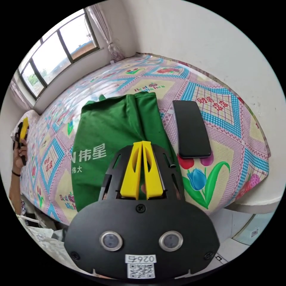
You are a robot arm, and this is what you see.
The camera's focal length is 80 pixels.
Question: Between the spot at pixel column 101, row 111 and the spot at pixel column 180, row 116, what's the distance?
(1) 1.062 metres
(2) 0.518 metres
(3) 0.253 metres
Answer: 3

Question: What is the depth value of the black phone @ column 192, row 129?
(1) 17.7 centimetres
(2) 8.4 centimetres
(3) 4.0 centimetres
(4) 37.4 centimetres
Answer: 1

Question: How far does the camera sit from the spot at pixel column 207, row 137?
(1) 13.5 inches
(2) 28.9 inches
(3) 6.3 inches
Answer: 3

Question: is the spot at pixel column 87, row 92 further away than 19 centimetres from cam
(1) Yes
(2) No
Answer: 1

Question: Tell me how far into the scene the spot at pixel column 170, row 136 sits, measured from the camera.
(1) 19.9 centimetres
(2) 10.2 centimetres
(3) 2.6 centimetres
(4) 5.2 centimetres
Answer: 1

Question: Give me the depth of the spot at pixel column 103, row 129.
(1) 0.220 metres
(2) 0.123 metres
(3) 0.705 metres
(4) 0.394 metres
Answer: 1

